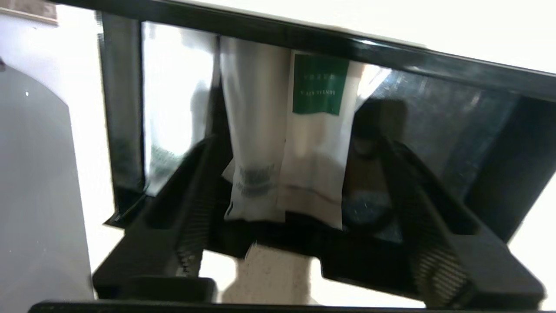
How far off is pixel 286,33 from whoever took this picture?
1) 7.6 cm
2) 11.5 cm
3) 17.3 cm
2
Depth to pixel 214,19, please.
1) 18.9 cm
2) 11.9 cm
2
